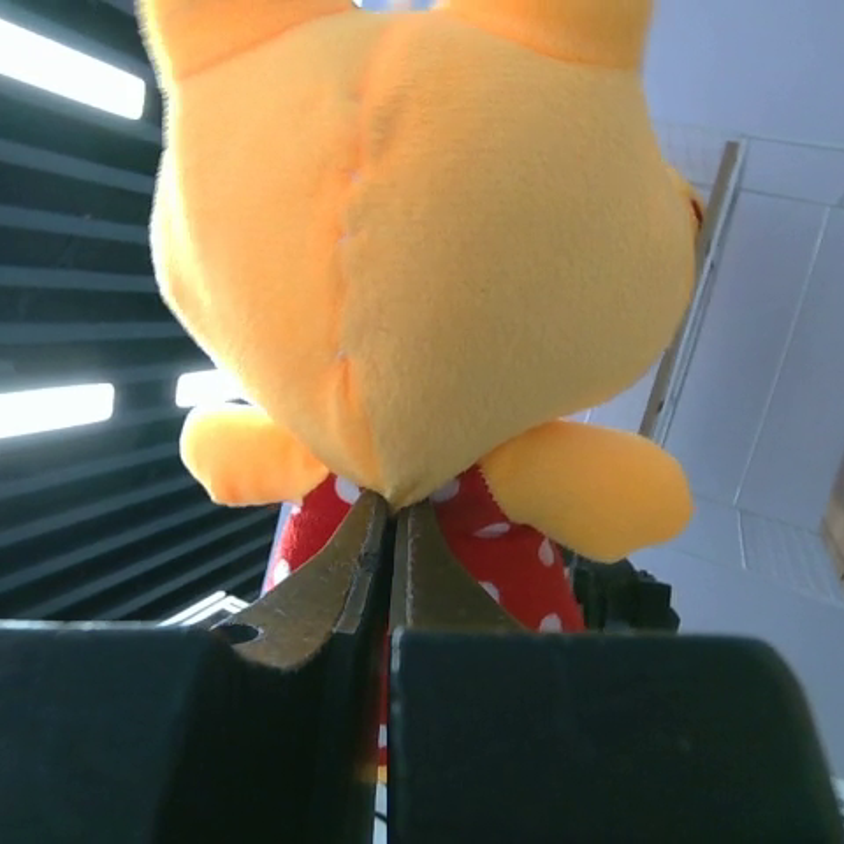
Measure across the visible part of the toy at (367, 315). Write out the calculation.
Physical span ≈ 9.3 cm
Endpoints: (178, 315), (681, 315)
Span in pixels = 681 − 178 = 503 px
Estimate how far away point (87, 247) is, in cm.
222.6
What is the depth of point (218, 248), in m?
0.119
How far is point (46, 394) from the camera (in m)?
2.235
